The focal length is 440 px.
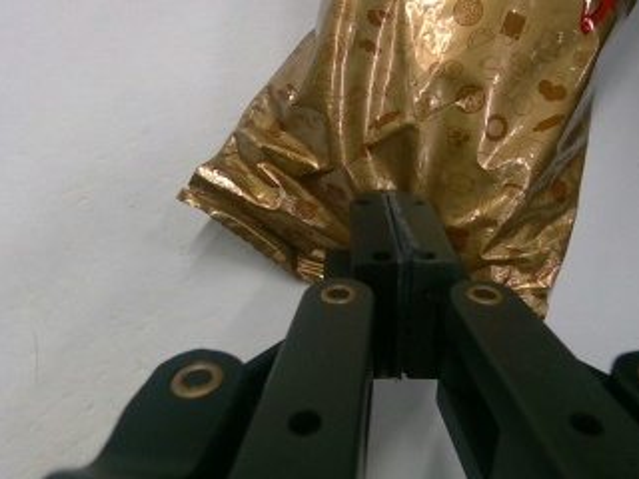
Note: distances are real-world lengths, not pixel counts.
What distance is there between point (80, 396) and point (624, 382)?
106 mm

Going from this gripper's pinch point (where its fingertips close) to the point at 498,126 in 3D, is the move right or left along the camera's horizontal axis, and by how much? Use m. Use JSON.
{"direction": "right", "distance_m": 0.020}

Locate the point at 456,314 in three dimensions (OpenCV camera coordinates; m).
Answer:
(0.021, 0.012, 0.066)

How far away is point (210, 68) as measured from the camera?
5.72 inches

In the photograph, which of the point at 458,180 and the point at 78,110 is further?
the point at 78,110

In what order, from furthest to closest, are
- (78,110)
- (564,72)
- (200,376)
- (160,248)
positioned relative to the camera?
(78,110), (160,248), (564,72), (200,376)

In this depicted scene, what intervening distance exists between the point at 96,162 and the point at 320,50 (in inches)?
2.90

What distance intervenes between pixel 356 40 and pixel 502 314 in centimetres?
6.8

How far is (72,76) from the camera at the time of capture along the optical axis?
0.145 meters

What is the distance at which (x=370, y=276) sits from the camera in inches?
2.96

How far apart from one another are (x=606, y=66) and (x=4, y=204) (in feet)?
0.634

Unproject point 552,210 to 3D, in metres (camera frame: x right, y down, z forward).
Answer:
(0.054, -0.007, 0.096)

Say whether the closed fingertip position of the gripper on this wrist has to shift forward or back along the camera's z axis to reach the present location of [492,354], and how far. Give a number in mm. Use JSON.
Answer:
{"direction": "back", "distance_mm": 53}

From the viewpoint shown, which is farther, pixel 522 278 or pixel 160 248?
pixel 160 248

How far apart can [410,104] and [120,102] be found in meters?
0.093

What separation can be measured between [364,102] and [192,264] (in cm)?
5.9

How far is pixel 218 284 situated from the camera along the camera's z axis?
0.112m

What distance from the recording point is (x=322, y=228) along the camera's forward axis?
0.323 ft

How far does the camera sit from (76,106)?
5.47 inches

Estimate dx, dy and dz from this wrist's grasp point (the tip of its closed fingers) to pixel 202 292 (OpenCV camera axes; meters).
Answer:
(-0.049, 0.011, 0.001)

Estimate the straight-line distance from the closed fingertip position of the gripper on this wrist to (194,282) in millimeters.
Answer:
52

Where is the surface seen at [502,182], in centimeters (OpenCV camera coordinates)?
(4.1, -1.3, 9.3)

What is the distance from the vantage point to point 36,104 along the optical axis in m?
0.139

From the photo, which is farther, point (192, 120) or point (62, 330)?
point (192, 120)

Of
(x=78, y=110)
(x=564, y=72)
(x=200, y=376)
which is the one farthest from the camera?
(x=78, y=110)

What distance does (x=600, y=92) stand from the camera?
0.453 feet

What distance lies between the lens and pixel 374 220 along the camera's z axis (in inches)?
3.45
